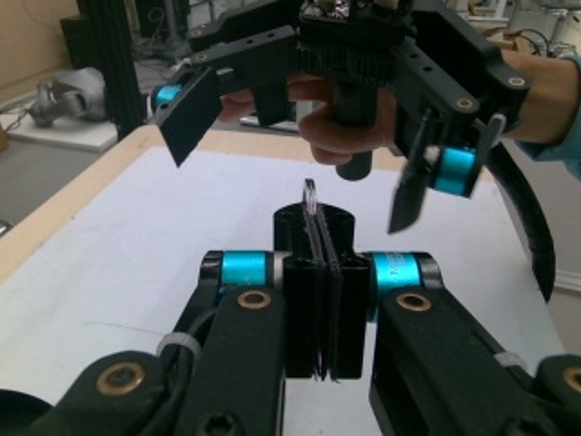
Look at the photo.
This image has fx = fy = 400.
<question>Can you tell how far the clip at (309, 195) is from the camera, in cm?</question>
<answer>Somewhere near 13.6 centimetres.</answer>
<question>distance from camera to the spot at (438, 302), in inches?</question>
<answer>Roughly 2.8 inches.</answer>
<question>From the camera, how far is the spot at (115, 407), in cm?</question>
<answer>It's about 5.1 centimetres away.</answer>
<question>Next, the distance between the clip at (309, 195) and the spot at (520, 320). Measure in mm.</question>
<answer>That's roughly 307 millimetres.</answer>
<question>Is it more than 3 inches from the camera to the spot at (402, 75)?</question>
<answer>yes</answer>
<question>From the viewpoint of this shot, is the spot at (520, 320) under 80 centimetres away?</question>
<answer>yes</answer>
